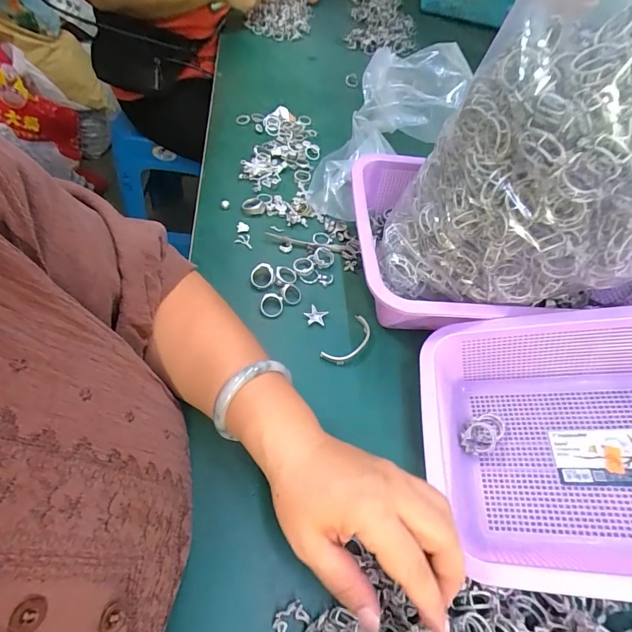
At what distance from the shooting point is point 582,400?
34.4 cm

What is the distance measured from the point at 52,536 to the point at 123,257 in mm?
167

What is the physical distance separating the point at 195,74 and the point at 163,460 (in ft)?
2.494

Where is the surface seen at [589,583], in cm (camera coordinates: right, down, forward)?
(15.8, 15.5, 22.4)

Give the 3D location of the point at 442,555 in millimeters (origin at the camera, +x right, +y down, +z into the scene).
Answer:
(70, 133, 215)

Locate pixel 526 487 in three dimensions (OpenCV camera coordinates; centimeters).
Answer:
(17.3, 14.1, 31.8)

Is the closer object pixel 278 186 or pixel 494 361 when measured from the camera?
pixel 494 361

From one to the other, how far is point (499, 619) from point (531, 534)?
0.072 m

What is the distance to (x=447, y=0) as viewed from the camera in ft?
2.681

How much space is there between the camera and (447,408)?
0.346 m

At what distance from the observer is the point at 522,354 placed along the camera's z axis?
1.139 feet

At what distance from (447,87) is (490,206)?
426mm

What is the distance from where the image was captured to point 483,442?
0.337 m

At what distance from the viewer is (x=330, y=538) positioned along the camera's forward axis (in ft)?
0.735

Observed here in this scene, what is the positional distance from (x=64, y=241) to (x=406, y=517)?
0.247 m

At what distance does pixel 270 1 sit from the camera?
28.95 inches

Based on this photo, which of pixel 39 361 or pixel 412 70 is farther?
pixel 412 70

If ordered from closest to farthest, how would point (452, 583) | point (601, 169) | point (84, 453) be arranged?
point (84, 453) → point (452, 583) → point (601, 169)

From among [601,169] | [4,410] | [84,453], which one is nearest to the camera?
[4,410]

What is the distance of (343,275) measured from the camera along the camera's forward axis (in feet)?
1.457

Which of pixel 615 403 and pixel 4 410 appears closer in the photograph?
pixel 4 410

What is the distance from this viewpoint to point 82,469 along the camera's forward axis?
0.619 ft

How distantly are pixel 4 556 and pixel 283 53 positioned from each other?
2.547 ft
